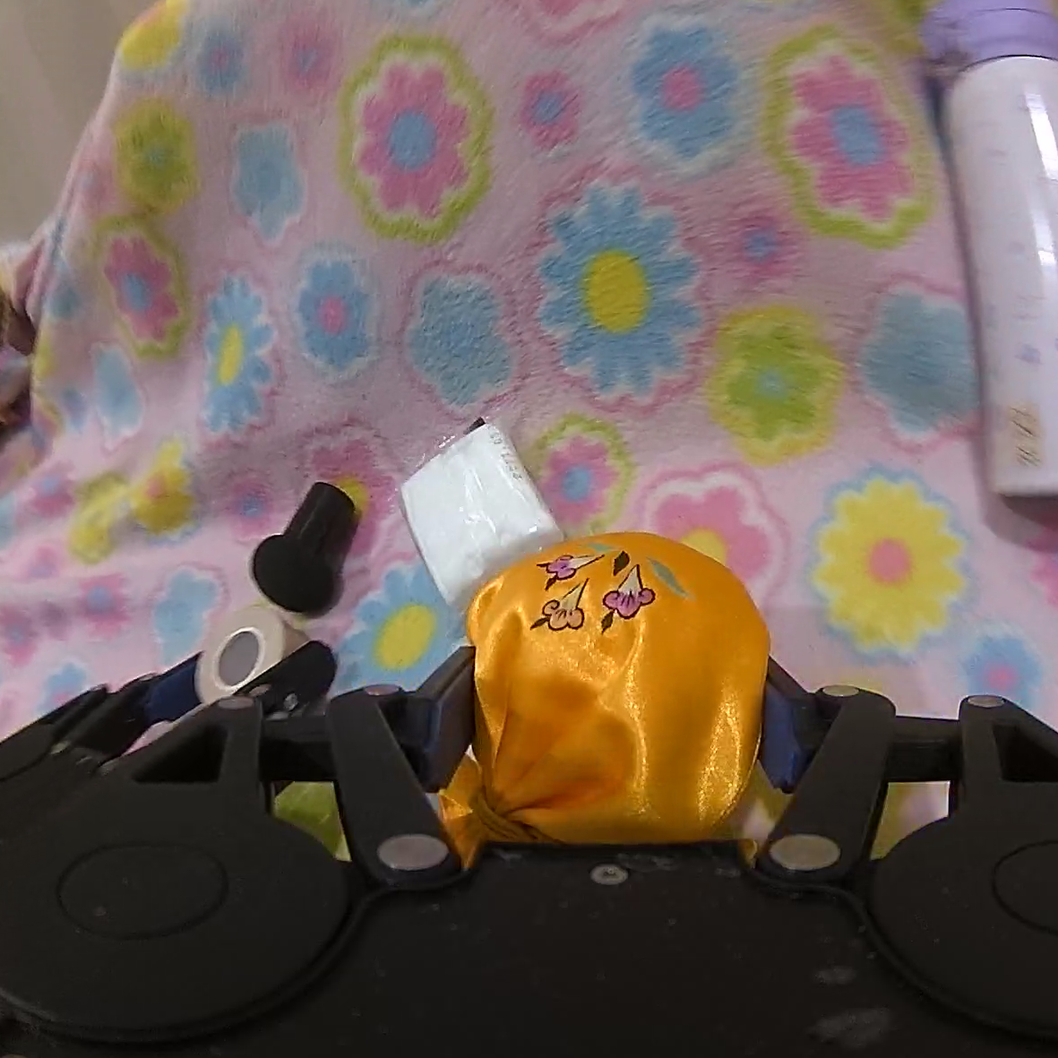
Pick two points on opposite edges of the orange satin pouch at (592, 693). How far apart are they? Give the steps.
Physical span ≈ 5.2 cm
Edges: (475, 705), (766, 676)
Span in the image = √((766 − 475)² + (705 − 676)²) = 292 px
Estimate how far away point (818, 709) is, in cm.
10.0
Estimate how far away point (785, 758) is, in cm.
10.4
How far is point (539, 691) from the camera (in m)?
0.11
